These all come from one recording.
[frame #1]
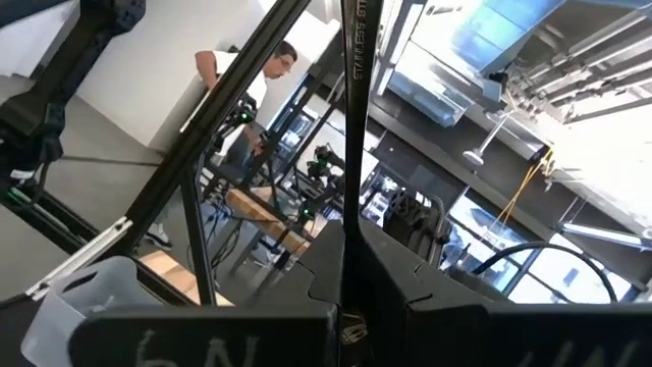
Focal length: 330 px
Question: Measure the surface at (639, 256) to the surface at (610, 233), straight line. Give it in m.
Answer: 0.53

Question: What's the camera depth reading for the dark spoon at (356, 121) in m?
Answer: 0.09

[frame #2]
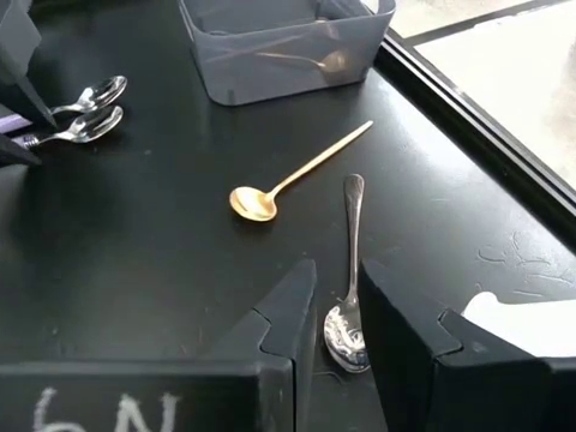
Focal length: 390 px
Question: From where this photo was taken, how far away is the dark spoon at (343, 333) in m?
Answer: 0.26

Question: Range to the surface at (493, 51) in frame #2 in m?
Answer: 1.90

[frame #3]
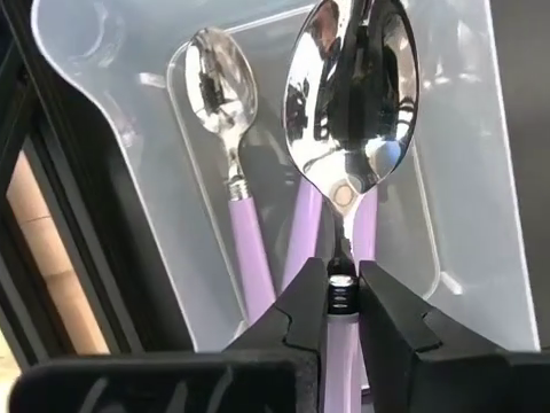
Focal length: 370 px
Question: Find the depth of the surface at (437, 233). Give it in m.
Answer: 0.22

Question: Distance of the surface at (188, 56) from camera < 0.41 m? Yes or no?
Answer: yes

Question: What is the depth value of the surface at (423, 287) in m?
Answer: 0.22

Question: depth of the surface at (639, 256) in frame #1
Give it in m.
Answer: 3.78

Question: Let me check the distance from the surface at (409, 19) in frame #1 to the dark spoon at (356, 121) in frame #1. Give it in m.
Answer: 2.66

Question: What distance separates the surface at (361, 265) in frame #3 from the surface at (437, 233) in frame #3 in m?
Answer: 0.14

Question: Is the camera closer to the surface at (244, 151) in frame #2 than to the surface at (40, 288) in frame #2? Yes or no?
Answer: no

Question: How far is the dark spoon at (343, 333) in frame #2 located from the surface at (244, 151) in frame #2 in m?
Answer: 0.19

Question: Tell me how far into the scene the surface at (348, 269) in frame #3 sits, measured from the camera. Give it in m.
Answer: 0.10

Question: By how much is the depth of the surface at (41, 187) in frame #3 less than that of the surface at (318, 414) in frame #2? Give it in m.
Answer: 0.04

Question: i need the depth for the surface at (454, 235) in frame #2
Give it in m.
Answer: 0.33

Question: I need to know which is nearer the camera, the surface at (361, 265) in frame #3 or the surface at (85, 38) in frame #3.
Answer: surface at (361, 265) in frame #3

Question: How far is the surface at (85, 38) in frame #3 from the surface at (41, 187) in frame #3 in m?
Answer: 0.10

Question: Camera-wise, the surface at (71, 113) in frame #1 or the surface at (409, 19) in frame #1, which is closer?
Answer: surface at (409, 19) in frame #1

